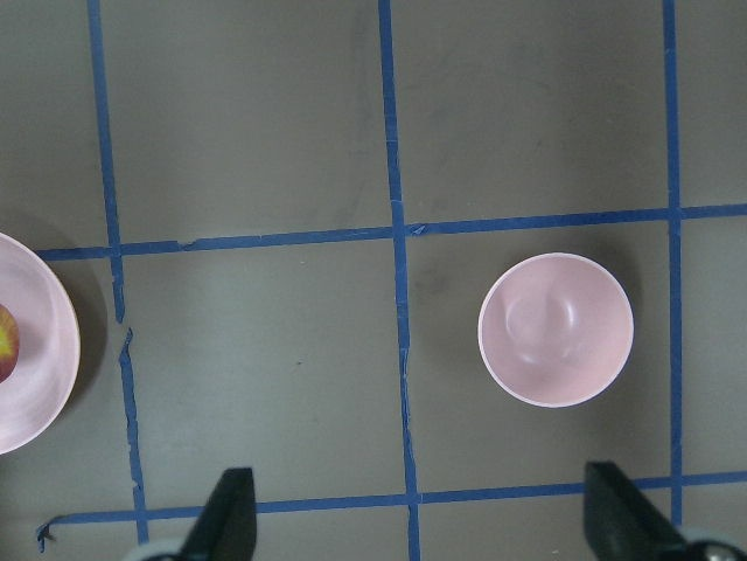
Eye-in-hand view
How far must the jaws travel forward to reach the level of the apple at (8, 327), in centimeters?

28 cm or so.

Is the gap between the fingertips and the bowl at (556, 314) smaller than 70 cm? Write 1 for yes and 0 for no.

1

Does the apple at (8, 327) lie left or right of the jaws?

Left, as far as I can tell.

